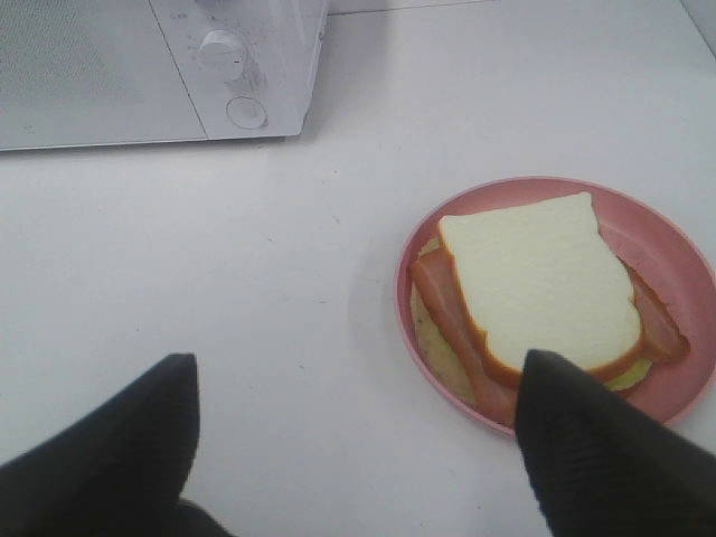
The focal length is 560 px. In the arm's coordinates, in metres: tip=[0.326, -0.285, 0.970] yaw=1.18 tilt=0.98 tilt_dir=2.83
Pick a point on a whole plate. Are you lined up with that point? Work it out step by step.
Whole plate: pixel (671, 242)
Spot straight below the gripper: below the picture
Error right in the picture ≈ 0.198 m
Error up in the picture ≈ 0.182 m
Picture right, in the arm's axes = (cos(yaw), sin(yaw)) = (cos(1.18), sin(1.18)) = (0.381, 0.925)
Picture up, in the arm's axes = (-sin(yaw), cos(yaw)) = (-0.925, 0.381)
Move = error right × picture right + error up × picture up = 0.198 × (0.381, 0.925) + 0.182 × (-0.925, 0.381) = (-0.093, 0.252) m
Goal = tip + move = (0.326, -0.285) + (-0.093, 0.252) = (0.233, -0.033) m
Length of the move = √((-0.093)² + 0.252²) = 0.269 m
Lined up (within 0.02 m)? 0.269 ≥ 0.02, so no
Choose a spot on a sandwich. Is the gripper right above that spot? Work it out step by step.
Sandwich: pixel (538, 280)
Spot straight below the gripper: below the picture
Error right in the picture ≈ 0.098 m
Error up in the picture ≈ 0.148 m
Picture right, in the arm's axes = (cos(yaw), sin(yaw)) = (cos(1.18), sin(1.18)) = (0.381, 0.925)
Picture up, in the arm's axes = (-sin(yaw), cos(yaw)) = (-0.925, 0.381)
Move = error right × picture right + error up × picture up = 0.098 × (0.381, 0.925) + 0.148 × (-0.925, 0.381) = (-0.100, 0.147) m
Goal = tip + move = (0.326, -0.285) + (-0.100, 0.147) = (0.226, -0.138) m
Length of the move = √((-0.100)² + 0.147²) = 0.178 m
Lined up (within 0.02 m)? 0.178 ≥ 0.02, so no
